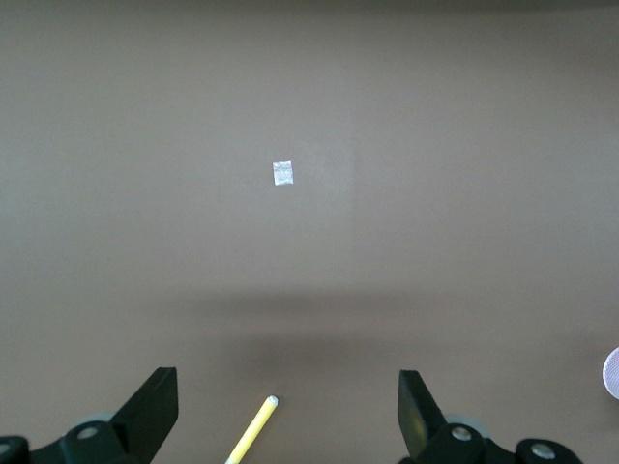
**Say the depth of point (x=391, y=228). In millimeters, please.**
Looks like 492mm.

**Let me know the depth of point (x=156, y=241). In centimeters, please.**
Close to 48.5cm.

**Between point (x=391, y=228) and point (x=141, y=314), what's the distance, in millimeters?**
Around 345mm, point to point.

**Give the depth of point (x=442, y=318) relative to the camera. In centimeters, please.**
Depth: 49.7cm.

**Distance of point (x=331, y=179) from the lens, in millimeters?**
Roughly 488mm from the viewpoint.

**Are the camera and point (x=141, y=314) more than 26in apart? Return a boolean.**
False

